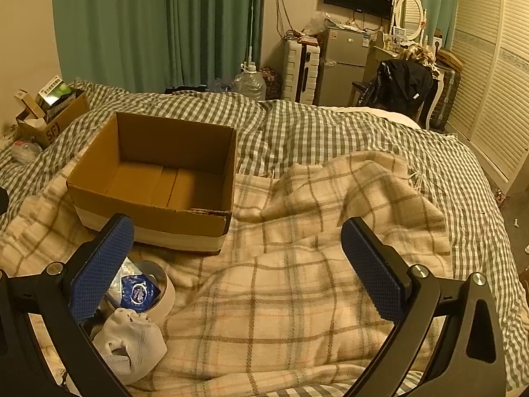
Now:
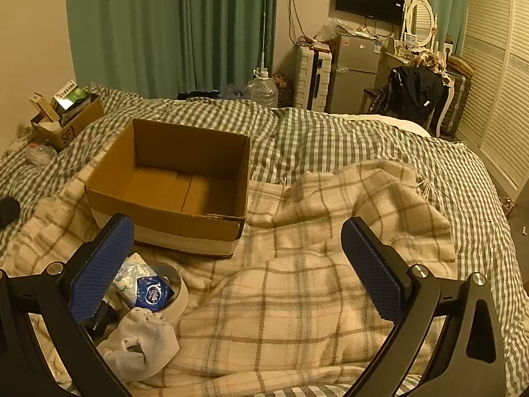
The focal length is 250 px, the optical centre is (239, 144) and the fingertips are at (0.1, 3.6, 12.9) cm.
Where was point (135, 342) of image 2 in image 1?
[119, 345]
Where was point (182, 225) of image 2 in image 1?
[167, 221]
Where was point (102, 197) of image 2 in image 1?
[85, 193]
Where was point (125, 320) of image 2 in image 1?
[109, 322]
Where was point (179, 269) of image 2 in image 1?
[165, 267]
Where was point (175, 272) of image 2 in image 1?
[161, 270]
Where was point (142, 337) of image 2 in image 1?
[126, 340]
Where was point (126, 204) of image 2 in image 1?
[111, 200]
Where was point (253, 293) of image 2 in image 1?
[241, 290]
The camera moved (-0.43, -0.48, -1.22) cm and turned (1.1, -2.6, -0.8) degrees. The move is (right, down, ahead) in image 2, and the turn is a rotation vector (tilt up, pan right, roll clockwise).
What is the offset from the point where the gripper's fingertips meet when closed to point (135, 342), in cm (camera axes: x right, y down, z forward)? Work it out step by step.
In image 1: (119, 345)
Lens distortion: too large to triangulate
Depth by eye ≈ 14.9 cm
Right of the camera ≈ -8.9 cm
Down from the camera ≈ 17.1 cm
From the fingertips = (right, down, depth) − fingertips = (-8.9, 17.1, 14.9) − (0.1, 3.6, 12.9) = (-9.0, 13.5, 2.0) cm
Would the fingertips close on that exact spot? no
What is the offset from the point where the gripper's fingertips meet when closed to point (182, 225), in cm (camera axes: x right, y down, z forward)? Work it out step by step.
In image 1: (167, 221)
Lens distortion: small
With the camera's turn undone = (167, 221) rotated by (-1.1, 2.6, 0.8) degrees = (178, 224)
Parallax in x = 178 − 182 = -4 px, too small to triangulate
Depth by eye ≈ 29.2 cm
Right of the camera ≈ -7.0 cm
Down from the camera ≈ 10.0 cm
From the fingertips = (right, down, depth) − fingertips = (-7.0, 10.0, 29.2) − (0.1, 3.6, 12.9) = (-7.1, 6.4, 16.3) cm
Would the fingertips close on that exact spot? no
